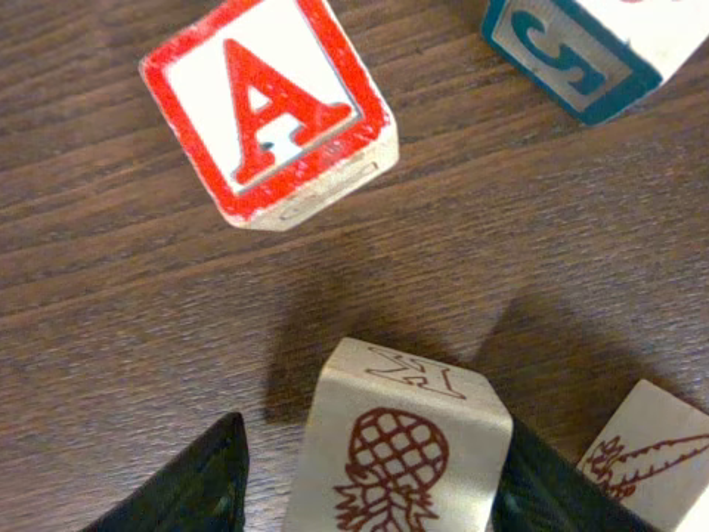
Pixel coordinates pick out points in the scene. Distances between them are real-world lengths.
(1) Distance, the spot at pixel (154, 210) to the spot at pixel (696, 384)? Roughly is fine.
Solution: 125 millimetres.
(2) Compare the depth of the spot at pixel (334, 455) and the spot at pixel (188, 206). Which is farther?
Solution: The spot at pixel (188, 206).
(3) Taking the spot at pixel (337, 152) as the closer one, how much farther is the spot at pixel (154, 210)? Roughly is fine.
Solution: 35 millimetres.
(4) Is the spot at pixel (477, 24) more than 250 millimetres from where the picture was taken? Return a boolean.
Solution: False
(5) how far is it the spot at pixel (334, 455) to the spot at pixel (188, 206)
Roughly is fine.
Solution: 66 millimetres.
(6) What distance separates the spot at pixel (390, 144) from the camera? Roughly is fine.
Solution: 84 millimetres.
